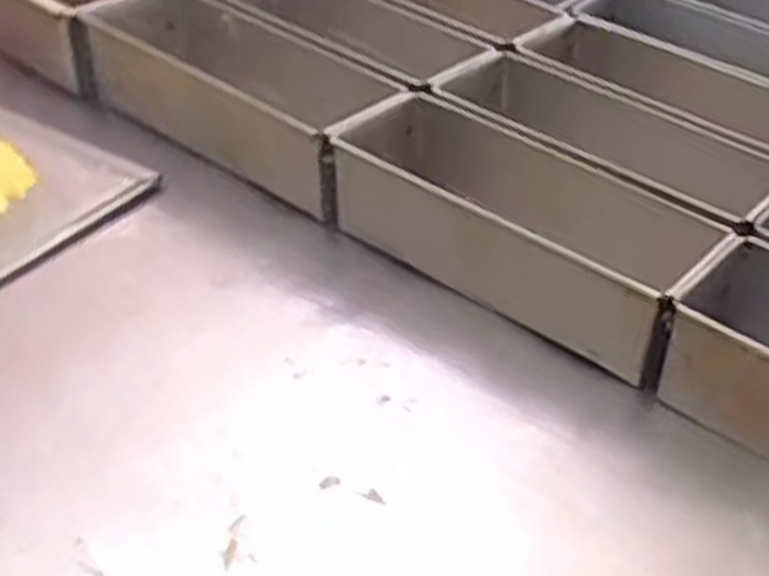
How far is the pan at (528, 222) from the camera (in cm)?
76.7
